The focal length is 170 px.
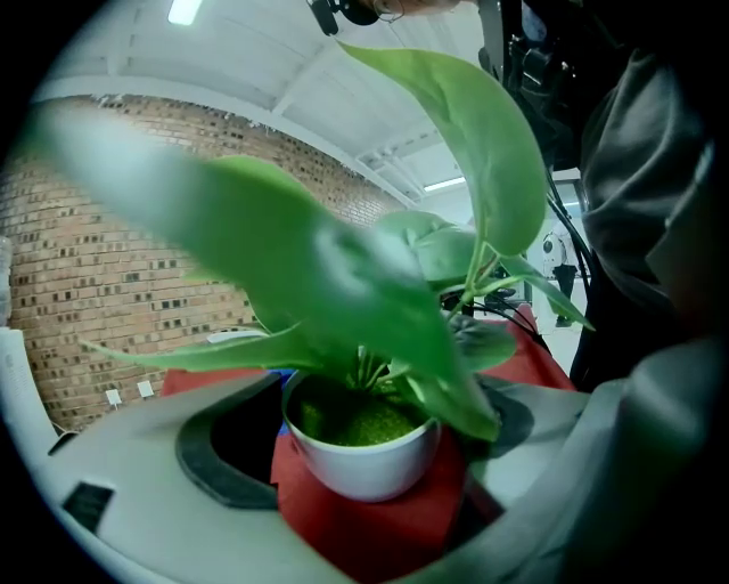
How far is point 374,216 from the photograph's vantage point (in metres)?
2.96

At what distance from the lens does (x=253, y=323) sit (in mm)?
1324

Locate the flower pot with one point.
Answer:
[361,470]
